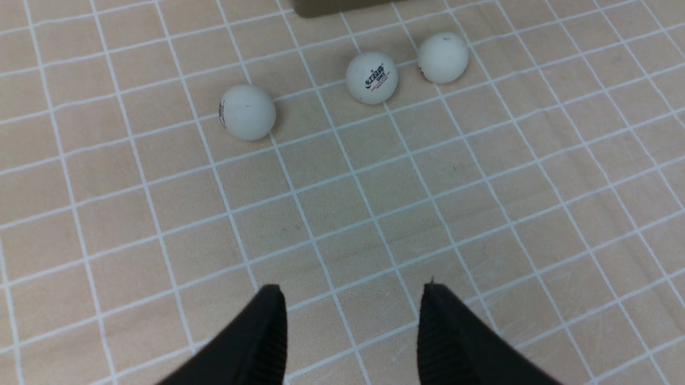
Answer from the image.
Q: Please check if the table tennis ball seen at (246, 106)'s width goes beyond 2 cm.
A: yes
